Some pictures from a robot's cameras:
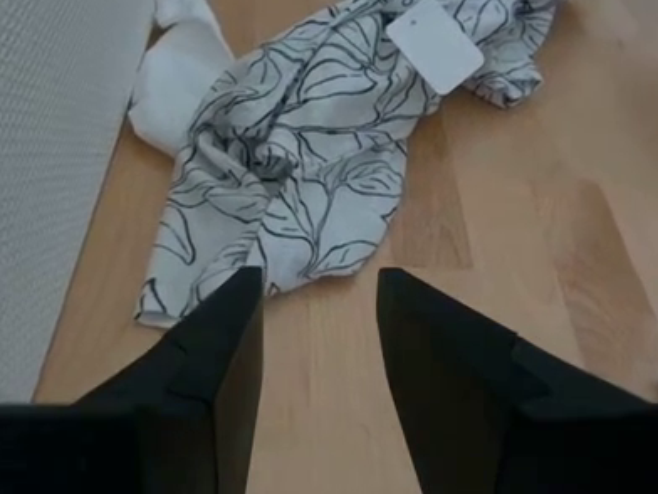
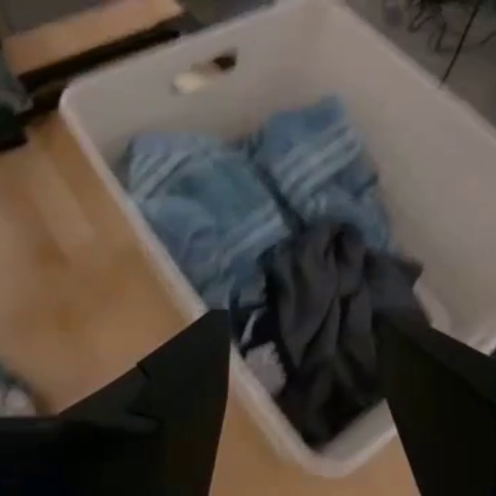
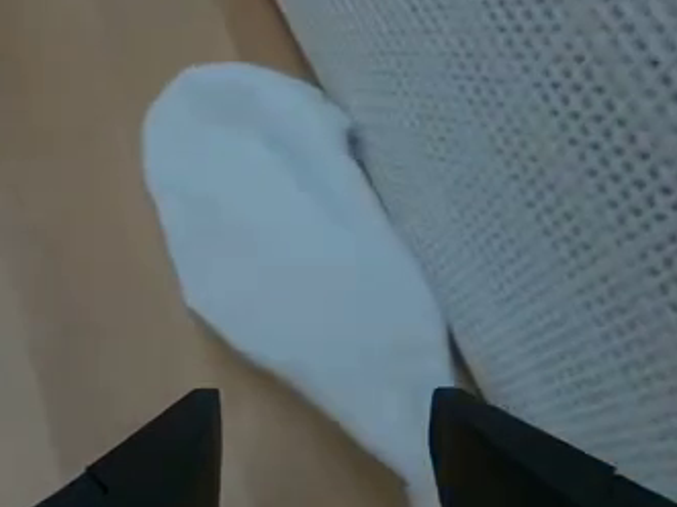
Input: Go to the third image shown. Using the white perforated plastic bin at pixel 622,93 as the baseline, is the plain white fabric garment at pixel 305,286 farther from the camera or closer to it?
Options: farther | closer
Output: farther
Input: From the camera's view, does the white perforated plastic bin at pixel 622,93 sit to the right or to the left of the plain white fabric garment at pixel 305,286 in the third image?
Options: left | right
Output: right
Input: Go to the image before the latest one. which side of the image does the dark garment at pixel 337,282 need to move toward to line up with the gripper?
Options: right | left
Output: left
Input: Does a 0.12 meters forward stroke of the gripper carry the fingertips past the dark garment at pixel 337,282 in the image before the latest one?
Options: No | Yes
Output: No
